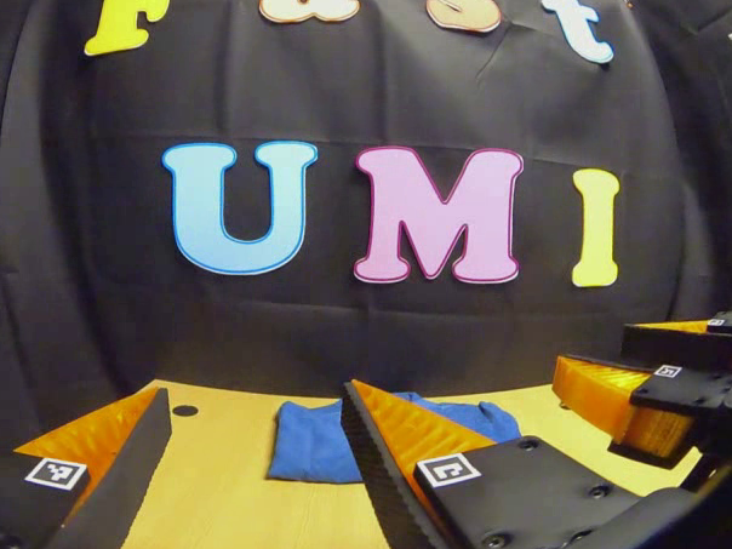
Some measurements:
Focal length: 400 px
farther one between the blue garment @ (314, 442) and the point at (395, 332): point at (395, 332)
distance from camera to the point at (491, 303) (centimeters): 83
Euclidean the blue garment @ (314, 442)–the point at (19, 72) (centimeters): 120
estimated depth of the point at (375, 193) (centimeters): 77
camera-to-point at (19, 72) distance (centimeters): 55
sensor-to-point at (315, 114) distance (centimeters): 74
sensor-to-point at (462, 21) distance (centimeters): 73
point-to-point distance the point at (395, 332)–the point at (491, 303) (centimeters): 22
